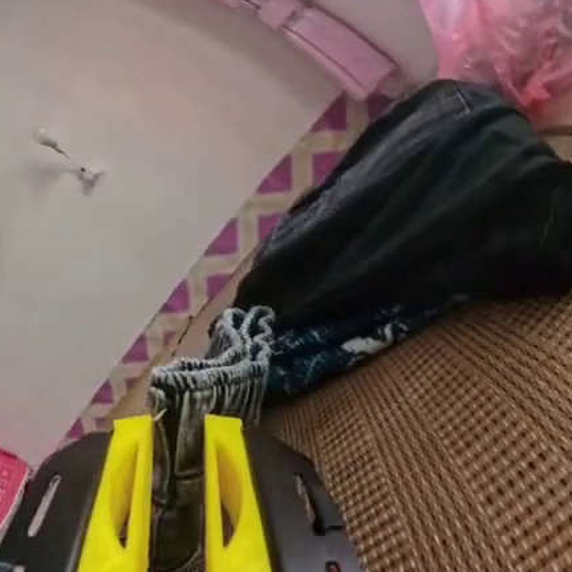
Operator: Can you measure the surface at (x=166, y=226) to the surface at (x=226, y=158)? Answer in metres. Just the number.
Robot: 0.55
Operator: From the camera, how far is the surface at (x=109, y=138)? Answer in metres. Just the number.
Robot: 2.18
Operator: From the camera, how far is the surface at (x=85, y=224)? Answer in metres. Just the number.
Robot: 2.28
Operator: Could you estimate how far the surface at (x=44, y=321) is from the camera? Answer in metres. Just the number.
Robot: 2.41
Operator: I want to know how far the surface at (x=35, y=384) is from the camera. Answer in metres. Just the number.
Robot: 2.52
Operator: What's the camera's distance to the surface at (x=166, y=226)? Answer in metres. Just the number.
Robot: 2.32
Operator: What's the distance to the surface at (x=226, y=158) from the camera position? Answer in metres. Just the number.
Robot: 2.25
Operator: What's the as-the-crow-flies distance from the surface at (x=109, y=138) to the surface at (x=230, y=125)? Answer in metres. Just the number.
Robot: 0.73
